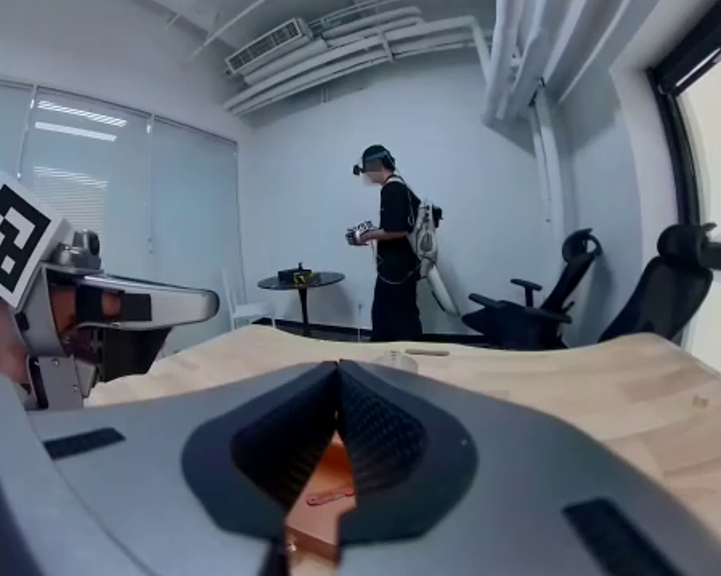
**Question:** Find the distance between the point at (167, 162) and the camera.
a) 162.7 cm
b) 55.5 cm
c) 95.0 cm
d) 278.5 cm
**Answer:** a

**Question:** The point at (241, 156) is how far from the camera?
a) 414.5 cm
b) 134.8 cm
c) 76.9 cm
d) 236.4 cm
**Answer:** d

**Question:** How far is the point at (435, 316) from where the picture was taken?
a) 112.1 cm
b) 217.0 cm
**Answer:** b

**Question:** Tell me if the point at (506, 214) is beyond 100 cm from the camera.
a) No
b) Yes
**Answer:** b

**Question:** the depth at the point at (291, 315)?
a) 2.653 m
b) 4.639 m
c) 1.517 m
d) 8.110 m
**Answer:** a

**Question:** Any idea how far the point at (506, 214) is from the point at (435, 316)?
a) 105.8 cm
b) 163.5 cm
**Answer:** a

